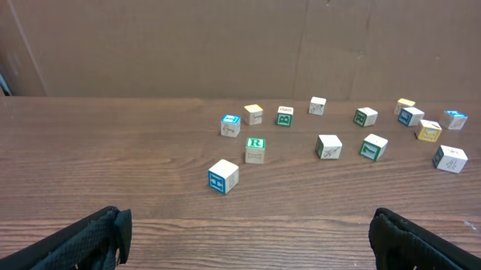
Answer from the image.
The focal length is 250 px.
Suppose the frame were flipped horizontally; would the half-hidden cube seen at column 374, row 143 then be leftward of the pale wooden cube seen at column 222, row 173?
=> Yes.
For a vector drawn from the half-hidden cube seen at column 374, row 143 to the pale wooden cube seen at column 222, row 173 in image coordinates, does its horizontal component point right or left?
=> Left.
